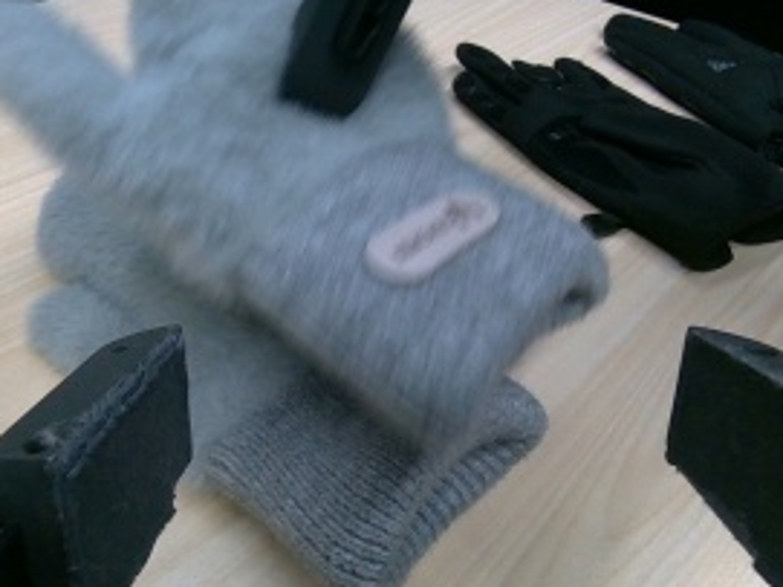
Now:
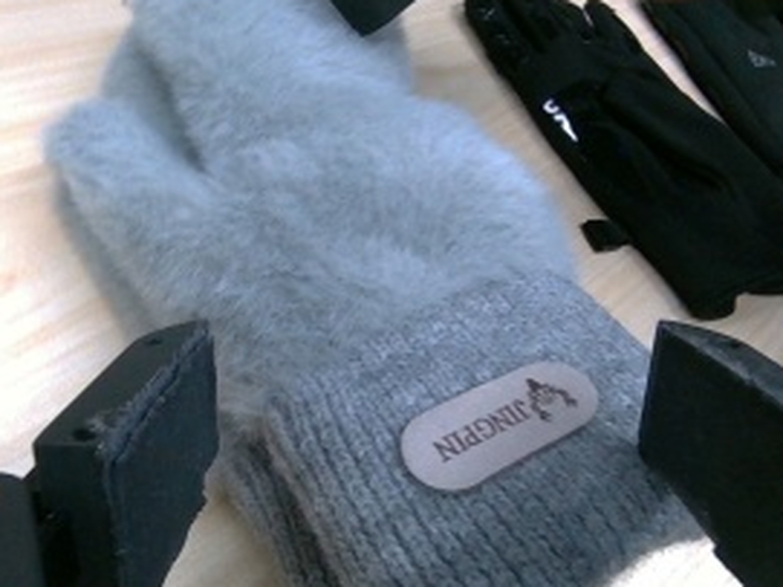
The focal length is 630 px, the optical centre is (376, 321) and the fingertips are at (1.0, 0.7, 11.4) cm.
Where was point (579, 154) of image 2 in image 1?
[565, 170]
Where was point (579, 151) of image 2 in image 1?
[565, 168]
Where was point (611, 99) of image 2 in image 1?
[587, 125]
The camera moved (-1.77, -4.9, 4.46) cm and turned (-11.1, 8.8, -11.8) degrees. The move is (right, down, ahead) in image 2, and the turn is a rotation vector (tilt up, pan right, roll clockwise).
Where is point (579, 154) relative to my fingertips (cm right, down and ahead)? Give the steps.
In image 1: (565, 170)
Lens distortion: small
Without the rotation = (565, 170) rotated by (11.1, -8.8, 11.8) degrees = (512, 76)
Shift in y = 76 - 154 = -78 px
Pixels from centre = 76 - 321 = -245 px
Depth = (focal length * move down - pixels from centre * move ahead) / shift = (630 * (-4.9) - (-245) * 4.46) / (-78) = (-3087 - (-1092.7)) / (-78) = -1994.3 / (-78) = 25.6 cm
Right of the camera = (x - centre x) * depth / focal length = (579 - 376) * 25.6 / 630 = 8.2 cm
Down from the camera = (y - centre y) * depth / focal length = (154 - 321) * 25.6 / 630 = -6.8 cm
Offset = (right, down, depth) - fingertips = (8.2, -6.8, 25.6) - (1.0, 0.7, 11.4) = (7.2, -7.5, 14.2) cm
If I closed now, would that point be between the fingertips? no
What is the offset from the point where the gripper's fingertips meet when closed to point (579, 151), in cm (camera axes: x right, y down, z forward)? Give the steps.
In image 1: (565, 168)
Lens distortion: small
Without the rotation = (565, 168) rotated by (11.1, -8.8, 11.8) degrees = (512, 74)
Shift in y = 74 - 151 = -77 px
Pixels from centre = 74 - 321 = -247 px
Depth = (focal length * move down - pixels from centre * move ahead) / shift = (630 * (-4.9) - (-247) * 4.46) / (-77) = (-3087 - (-1101.62)) / (-77) = -1985.38 / (-77) = 25.8 cm
Right of the camera = (x - centre x) * depth / focal length = (579 - 376) * 25.8 / 630 = 8.3 cm
Down from the camera = (y - centre y) * depth / focal length = (151 - 321) * 25.8 / 630 = -7.0 cm
Offset = (right, down, depth) - fingertips = (8.3, -7.0, 25.8) - (1.0, 0.7, 11.4) = (7.3, -7.7, 14.4) cm
If I closed now, would that point be between the fingertips? no
